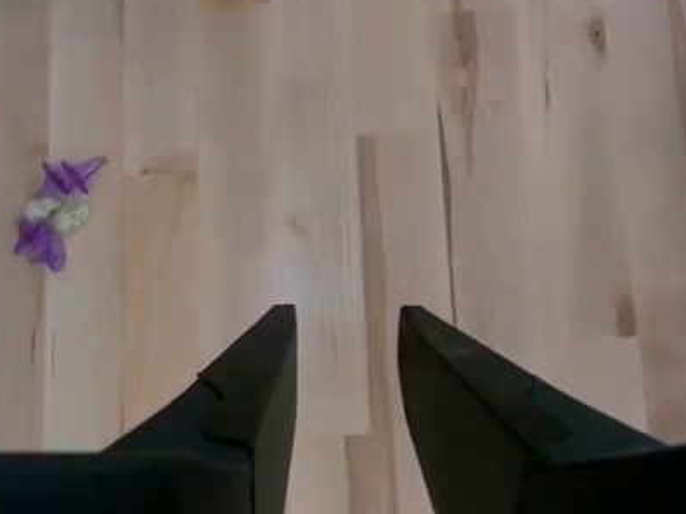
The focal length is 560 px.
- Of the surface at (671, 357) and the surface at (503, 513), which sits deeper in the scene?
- It's the surface at (671, 357).
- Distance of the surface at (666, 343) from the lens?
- Roughly 279 millimeters from the viewpoint.
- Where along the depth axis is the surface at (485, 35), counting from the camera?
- Around 299 millimeters.
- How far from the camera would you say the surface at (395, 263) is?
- Close to 292 millimeters.
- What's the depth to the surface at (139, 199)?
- Looks like 304 millimeters.
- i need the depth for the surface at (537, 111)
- Approximately 293 millimeters.
